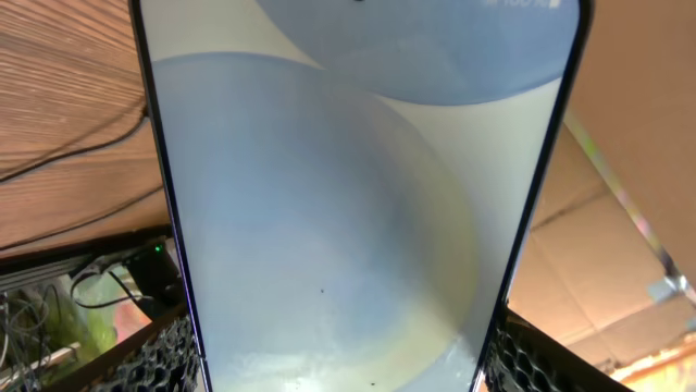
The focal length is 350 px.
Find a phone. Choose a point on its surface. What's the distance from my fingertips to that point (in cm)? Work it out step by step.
Where the fingertips would meet: pixel (345, 321), depth ≈ 9.5 cm
Phone: pixel (356, 114), depth ≈ 6.6 cm
Ahead = object depth − fingertip depth = 6.6 − 9.5 = -2.9 cm
Right of the fingertips ≈ 0.2 cm
Down from the fingertips ≈ -4.9 cm
Total distance = √(ahead² + right² + down²) = √((-2.9)² + 0.2² + (-4.9)²) = 5.7 cm
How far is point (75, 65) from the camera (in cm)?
21.5
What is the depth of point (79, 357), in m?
1.364
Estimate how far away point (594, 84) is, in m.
0.681
